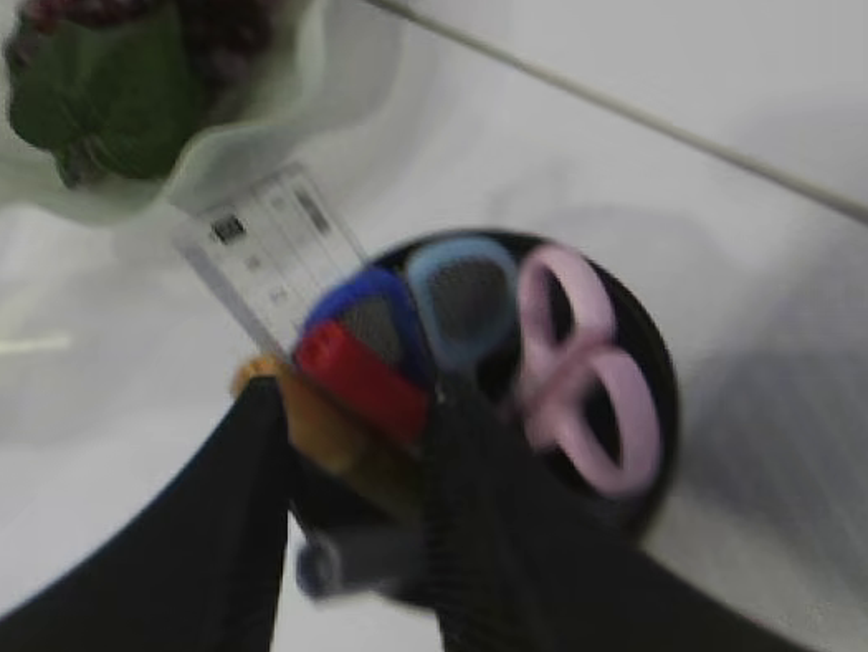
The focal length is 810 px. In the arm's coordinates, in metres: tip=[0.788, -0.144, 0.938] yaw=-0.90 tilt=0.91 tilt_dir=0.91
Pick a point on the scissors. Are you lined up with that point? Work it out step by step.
Scissors: at (559, 374)
Where the gripper would land, going straight down: (484, 507)
Error right in the picture ≈ 0.029 m
Error up in the picture ≈ 0.014 m
Picture right, in the arm's axes = (cos(yaw), sin(yaw)) = (cos(-0.90), sin(-0.90)) = (0.622, -0.783)
Picture up, in the arm's axes = (-sin(yaw), cos(yaw)) = (0.783, 0.622)
Move = error right × picture right + error up × picture up = 0.029 × (0.622, -0.783) + 0.014 × (0.783, 0.622) = (0.029, -0.014) m
New position = tip + move = (0.788, -0.144) + (0.029, -0.014) = (0.817, -0.158) m
Distance to move = √(0.029² + (-0.014)²) = 0.032 m
Lined up (within 0.02 m)? 0.032 ≥ 0.02, so no
